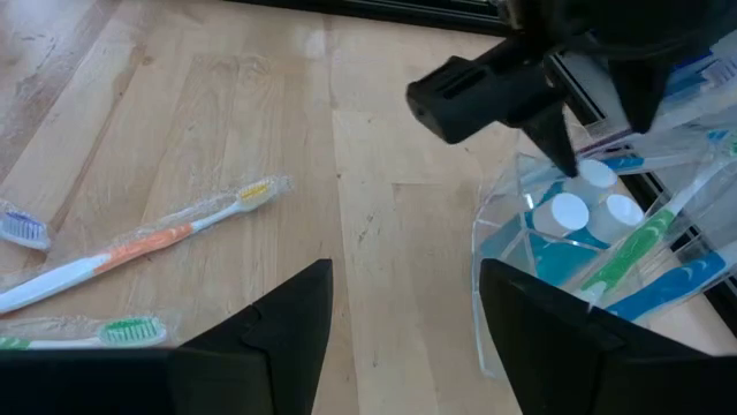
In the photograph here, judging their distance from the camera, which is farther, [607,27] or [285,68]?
[285,68]

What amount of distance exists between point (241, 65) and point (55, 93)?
0.533 ft

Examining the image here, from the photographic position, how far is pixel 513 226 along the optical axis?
0.797 feet

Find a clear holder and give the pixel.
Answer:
[599, 253]

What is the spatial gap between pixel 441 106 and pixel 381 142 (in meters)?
0.190

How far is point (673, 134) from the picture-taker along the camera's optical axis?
206 mm

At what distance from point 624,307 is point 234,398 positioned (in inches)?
7.62

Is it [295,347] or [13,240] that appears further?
[13,240]

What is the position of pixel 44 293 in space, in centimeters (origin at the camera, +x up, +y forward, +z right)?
(-4.8, 21.0, -18.5)

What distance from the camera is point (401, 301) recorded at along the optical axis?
25.4 centimetres

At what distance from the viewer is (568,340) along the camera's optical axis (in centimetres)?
6.6

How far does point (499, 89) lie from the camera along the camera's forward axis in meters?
0.166

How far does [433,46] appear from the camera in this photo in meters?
0.495

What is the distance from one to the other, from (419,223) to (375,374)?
123 mm

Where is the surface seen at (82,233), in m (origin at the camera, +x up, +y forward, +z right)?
(-0.016, 0.242, -0.189)

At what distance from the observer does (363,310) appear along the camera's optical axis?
24.5cm

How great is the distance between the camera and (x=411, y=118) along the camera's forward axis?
0.387 m

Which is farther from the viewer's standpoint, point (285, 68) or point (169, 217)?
point (285, 68)
